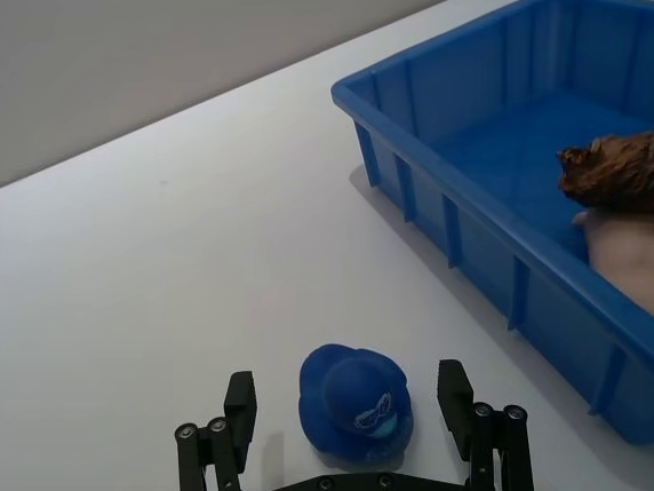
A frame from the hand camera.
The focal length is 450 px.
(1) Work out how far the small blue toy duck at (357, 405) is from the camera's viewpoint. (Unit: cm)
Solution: 15.3 centimetres
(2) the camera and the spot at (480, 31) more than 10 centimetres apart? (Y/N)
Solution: Y
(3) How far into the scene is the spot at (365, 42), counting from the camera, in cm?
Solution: 47.3 centimetres
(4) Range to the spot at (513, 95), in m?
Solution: 0.305 metres
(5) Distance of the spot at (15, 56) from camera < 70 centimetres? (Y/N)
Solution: Y
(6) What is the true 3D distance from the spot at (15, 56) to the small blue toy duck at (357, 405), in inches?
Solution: 16.9 inches
